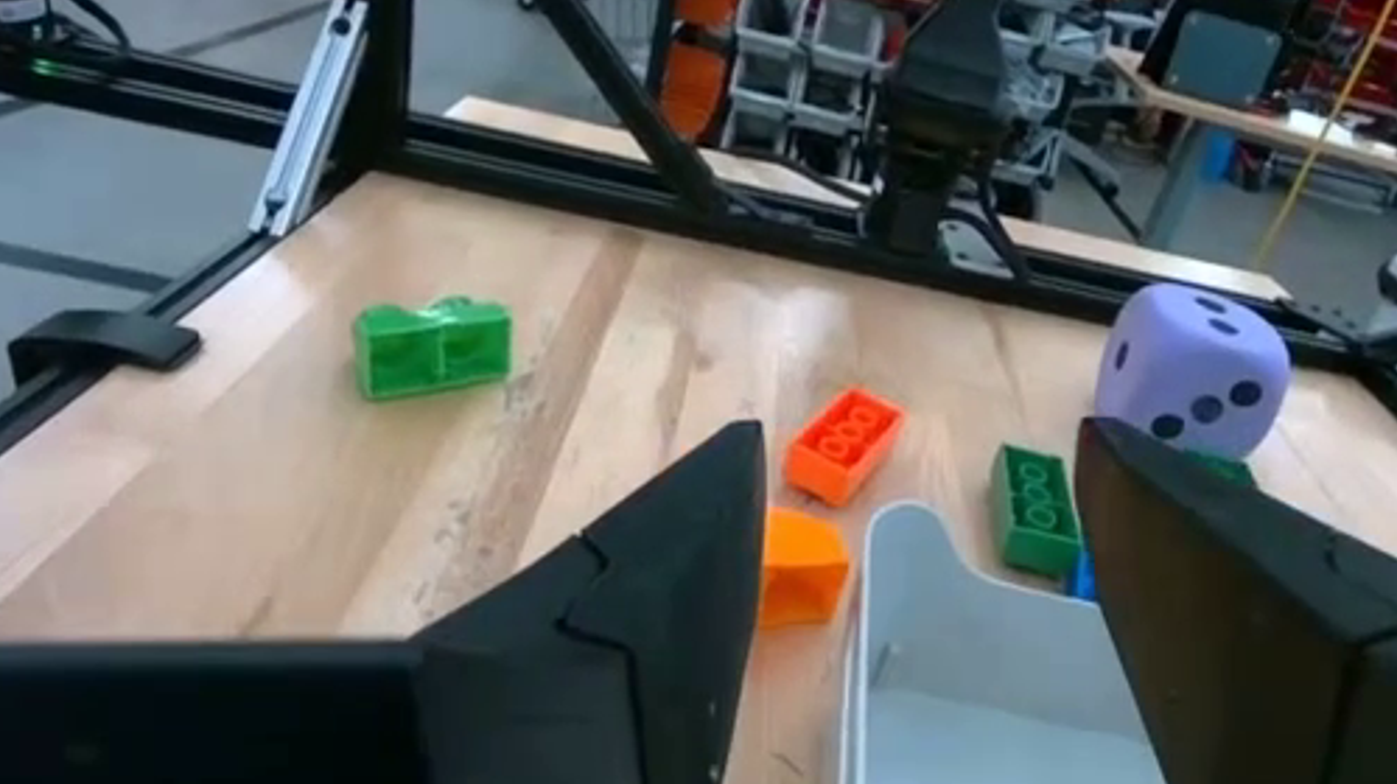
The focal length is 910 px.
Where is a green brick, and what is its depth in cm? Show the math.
Location: (438, 348)
Endpoints: (357, 355), (507, 338)
Size in pixels = √((507 − 357)² + (355 − 338)²) = 151 px
Physical size ≈ 6.3 cm
Depth = focal length × physical size / size in pixels = 910 × 6.3 / 151 = 38.0 cm
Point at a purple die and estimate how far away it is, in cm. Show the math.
Location: (1196, 368)
Endpoints: (1112, 337), (1281, 404)
Size in pixels = √((1281 − 1112)² + (404 − 337)²) = 182 px
Physical size ≈ 9.6 cm
Depth = focal length × physical size / size in pixels = 910 × 9.6 / 182 = 48.0 cm
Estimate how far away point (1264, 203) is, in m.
4.324
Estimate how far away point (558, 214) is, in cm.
60.2
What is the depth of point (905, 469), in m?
0.445
